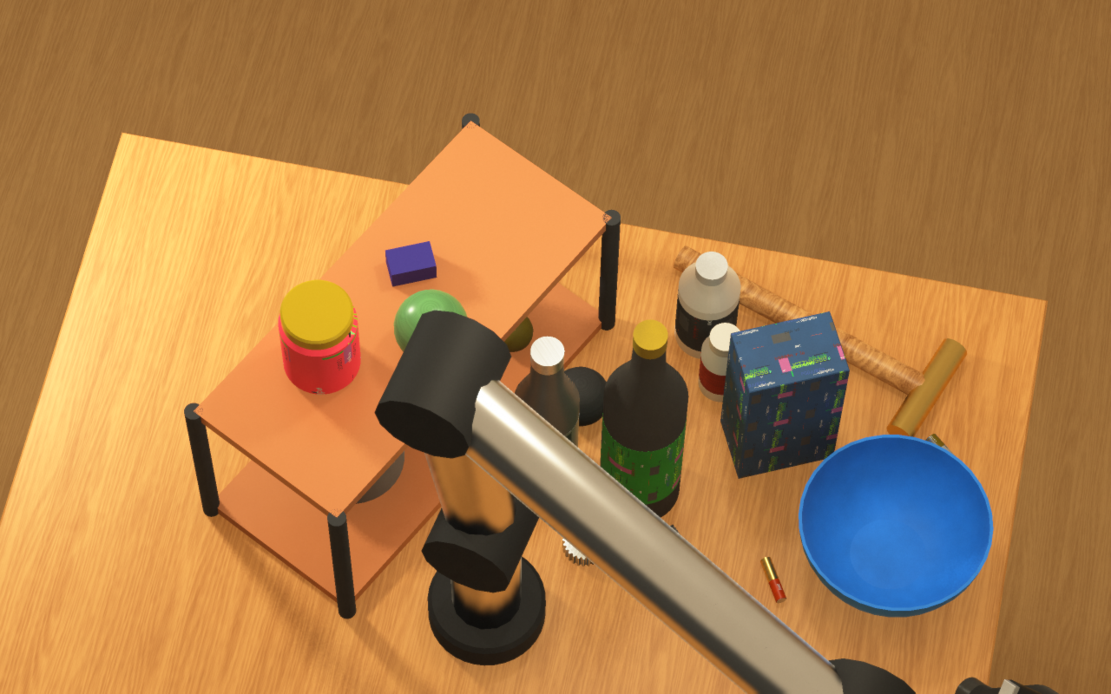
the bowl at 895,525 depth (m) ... 3.12
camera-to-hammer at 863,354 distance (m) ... 3.19
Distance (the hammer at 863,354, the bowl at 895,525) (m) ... 0.17
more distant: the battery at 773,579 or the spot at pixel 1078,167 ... spot at pixel 1078,167
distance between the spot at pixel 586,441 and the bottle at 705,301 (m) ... 0.18
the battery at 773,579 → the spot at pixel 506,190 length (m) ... 0.44
